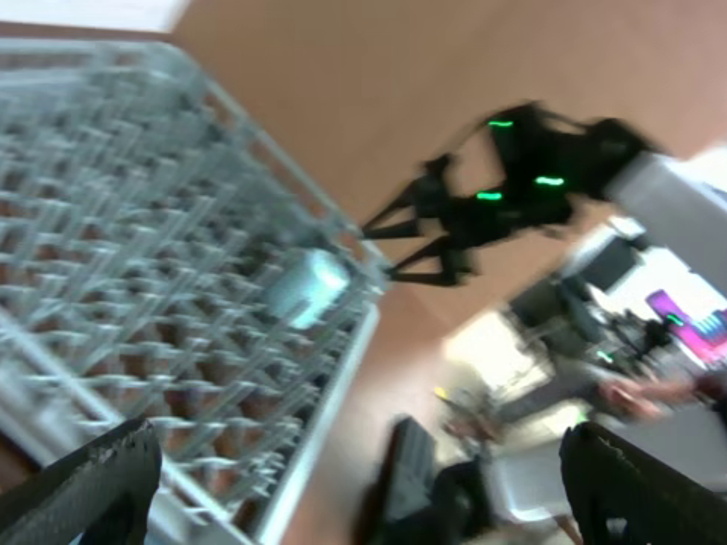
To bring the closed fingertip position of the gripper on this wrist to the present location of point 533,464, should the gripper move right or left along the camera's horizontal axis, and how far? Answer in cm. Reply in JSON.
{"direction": "right", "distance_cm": 15.3}

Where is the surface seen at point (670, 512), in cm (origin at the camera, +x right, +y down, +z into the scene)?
(4.1, 3.2, 6.5)

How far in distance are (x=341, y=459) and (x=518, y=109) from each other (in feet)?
1.407

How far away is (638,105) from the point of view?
2.568 feet

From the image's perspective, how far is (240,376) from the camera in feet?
1.717

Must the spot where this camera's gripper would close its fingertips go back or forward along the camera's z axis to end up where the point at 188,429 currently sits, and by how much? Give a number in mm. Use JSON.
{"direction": "forward", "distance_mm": 349}

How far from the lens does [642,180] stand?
418 millimetres

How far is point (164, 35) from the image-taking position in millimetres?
910

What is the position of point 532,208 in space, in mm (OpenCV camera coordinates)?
(165, -63, 479)

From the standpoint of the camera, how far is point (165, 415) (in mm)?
437

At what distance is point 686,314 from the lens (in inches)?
95.31

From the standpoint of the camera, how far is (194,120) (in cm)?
70.8

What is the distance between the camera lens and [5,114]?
48.3cm

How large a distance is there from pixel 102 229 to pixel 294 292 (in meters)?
0.216

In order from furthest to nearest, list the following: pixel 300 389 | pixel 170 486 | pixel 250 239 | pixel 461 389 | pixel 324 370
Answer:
pixel 461 389 → pixel 250 239 → pixel 324 370 → pixel 300 389 → pixel 170 486

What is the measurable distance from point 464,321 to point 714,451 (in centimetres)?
66.6

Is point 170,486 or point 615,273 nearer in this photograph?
point 170,486

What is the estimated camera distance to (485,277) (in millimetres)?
966

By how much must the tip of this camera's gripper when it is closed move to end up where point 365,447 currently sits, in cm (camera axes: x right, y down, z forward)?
(0.3, 18.3, 51.4)

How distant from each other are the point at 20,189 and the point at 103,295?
0.132m

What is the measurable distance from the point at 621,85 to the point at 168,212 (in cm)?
70.8

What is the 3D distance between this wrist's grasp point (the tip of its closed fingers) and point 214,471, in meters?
0.386

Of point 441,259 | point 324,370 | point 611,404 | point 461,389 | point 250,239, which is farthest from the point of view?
point 461,389

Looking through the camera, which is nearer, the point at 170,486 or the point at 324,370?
the point at 170,486

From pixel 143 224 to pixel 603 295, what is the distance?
2.879 metres

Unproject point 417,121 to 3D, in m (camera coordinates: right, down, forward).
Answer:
(0.096, -0.268, 0.877)

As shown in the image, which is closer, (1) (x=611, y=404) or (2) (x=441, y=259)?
(2) (x=441, y=259)
